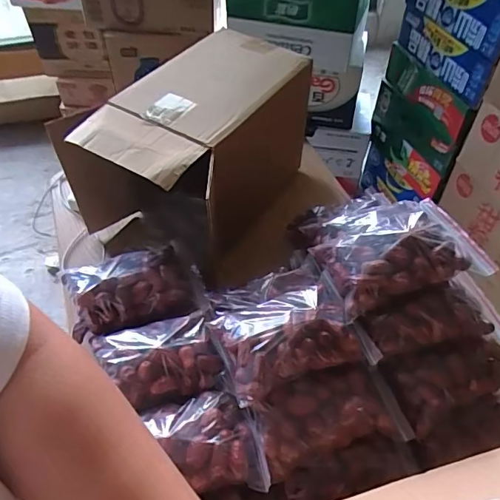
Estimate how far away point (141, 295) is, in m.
0.57
